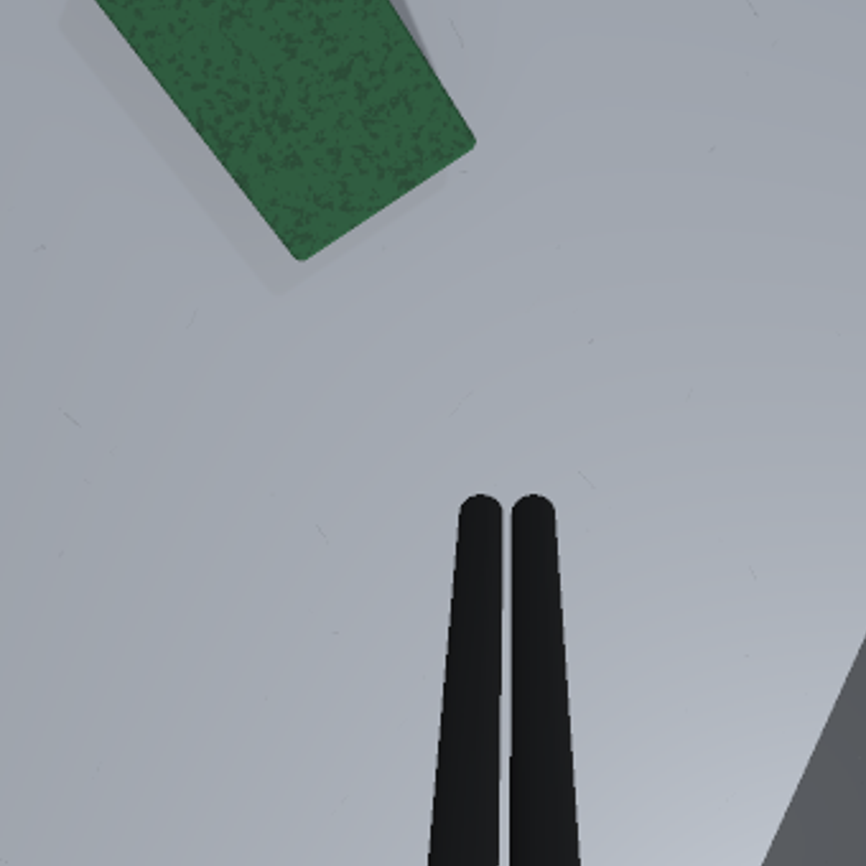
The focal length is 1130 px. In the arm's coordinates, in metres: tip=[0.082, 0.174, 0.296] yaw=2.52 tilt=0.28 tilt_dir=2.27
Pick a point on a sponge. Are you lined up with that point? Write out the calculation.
Sponge: at (278, 47)
Spot straight below the gripper: (291, 81)
Offset right in the image: about -0.003 m
Offset up in the image: about 0.010 m
Image right, in the arm's axes = (cos(yaw), sin(yaw)) = (cos(2.52), sin(2.52)) = (-0.813, 0.582)
Image up, in the arm's axes = (-sin(yaw), cos(yaw)) = (-0.582, -0.813)
Move = offset right * image right + offset up * image up = -0.003 * (-0.813, 0.582) + 0.010 * (-0.582, -0.813) = (-0.003, -0.010) m
Goal = tip + move = (0.082, 0.174) + (-0.003, -0.010) = (0.079, 0.164) m
Distance to move = sqrt((-0.003)^2 + (-0.010)^2) = 0.010 m
Lined up (within 0.02 m)? 0.010 < 0.02, so yes
